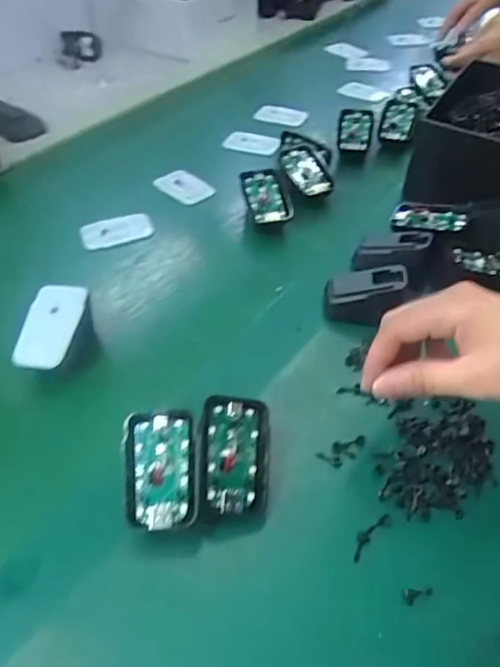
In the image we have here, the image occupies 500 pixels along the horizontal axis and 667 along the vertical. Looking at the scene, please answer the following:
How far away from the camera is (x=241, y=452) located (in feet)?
1.076

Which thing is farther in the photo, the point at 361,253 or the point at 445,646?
the point at 361,253

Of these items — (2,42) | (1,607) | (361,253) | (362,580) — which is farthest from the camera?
(2,42)

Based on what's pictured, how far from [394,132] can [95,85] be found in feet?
1.498

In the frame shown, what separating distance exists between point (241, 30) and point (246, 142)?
1.251ft

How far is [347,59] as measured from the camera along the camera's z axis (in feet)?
2.926

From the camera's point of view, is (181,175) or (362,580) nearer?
(362,580)

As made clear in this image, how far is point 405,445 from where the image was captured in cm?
35.5

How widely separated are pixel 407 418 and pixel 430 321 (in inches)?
4.00

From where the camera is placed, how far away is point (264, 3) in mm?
971

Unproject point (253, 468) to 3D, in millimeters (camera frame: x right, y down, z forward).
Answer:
(2, 83, 324)

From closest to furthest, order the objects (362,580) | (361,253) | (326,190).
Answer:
(362,580) → (361,253) → (326,190)

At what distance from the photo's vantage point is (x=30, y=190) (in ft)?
2.145

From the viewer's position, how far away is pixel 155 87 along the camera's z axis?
0.948 m

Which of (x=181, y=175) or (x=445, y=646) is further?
(x=181, y=175)

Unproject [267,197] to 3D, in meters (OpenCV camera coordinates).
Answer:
(0.018, -0.139, 0.538)

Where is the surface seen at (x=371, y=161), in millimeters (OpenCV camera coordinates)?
(145, -205, 627)

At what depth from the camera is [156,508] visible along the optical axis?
304 mm

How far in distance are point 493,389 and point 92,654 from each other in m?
0.255

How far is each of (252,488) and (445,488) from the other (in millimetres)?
124

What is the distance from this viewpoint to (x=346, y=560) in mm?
320

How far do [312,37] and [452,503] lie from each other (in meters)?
0.879

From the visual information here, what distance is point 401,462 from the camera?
34.4cm
